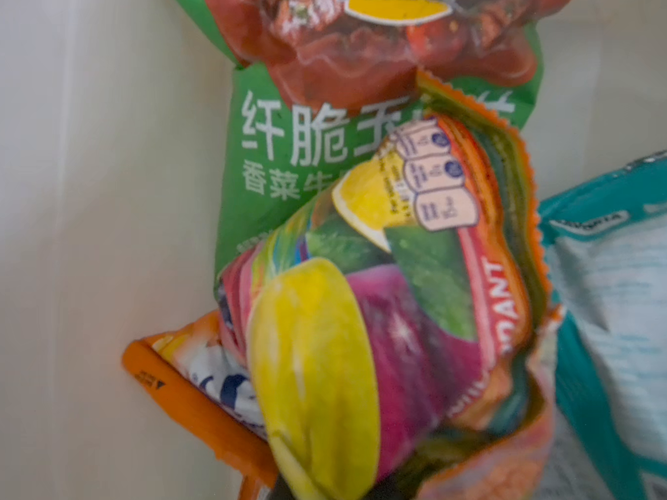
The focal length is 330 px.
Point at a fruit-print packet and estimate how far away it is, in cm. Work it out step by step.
Location: (386, 328)
Endpoints: (286, 480), (536, 228)
Apparent size = sqrt((536 - 286)^2 + (480 - 228)^2) = 355 px
Real size ≈ 6.6 cm
Depth = focal length * real size / apparent size = 330 * 6.6 / 355 = 6.1 cm
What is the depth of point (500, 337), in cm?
6.1
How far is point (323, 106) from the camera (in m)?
0.086
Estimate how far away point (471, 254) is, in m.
0.063
